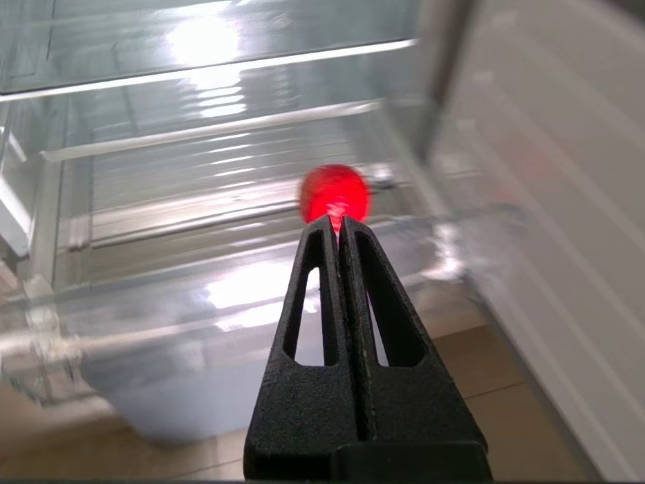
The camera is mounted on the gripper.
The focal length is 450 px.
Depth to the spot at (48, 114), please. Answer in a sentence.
From the lens, the spot at (48, 114) is about 47.6cm away.

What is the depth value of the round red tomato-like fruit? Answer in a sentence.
Relative to the camera, the round red tomato-like fruit sits at a depth of 49.1cm.

